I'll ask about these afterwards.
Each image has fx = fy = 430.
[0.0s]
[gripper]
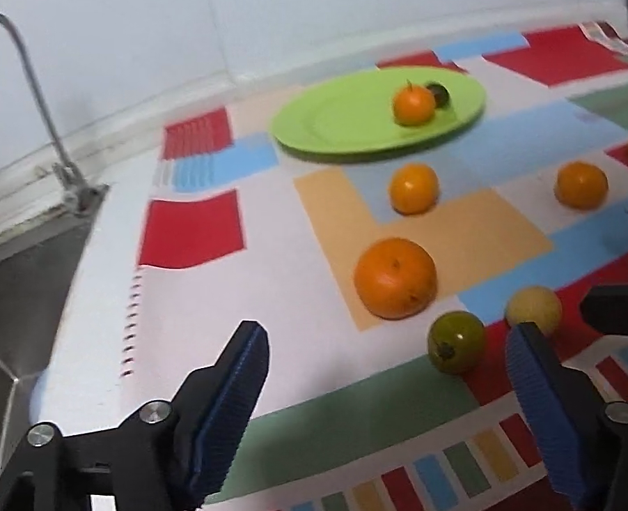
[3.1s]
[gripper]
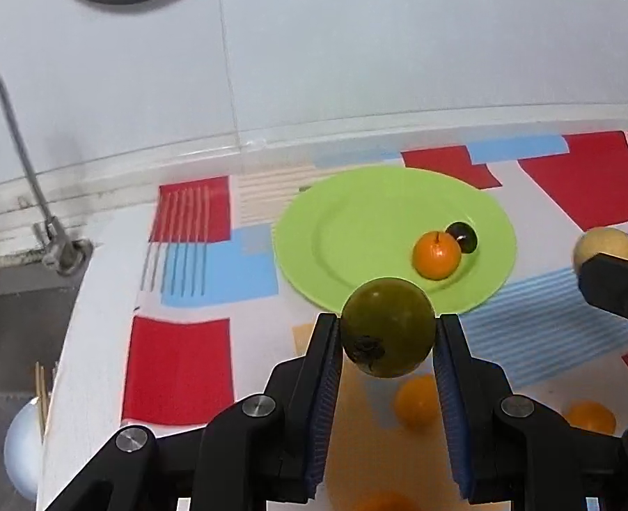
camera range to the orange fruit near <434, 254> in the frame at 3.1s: 333 mm
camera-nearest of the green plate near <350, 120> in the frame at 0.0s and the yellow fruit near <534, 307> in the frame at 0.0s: the yellow fruit
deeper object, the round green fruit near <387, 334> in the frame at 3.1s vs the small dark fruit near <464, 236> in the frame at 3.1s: the small dark fruit
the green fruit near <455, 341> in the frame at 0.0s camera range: 171 mm
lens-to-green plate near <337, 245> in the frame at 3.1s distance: 391 mm
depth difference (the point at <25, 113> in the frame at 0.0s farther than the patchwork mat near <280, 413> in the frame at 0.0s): 279 mm
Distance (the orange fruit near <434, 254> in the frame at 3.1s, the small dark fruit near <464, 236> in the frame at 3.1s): 44 mm
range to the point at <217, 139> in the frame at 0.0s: 474 mm
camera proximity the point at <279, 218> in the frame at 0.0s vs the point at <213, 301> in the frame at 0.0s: the point at <213, 301> in the frame at 0.0s
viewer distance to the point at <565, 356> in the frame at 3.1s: 276 mm
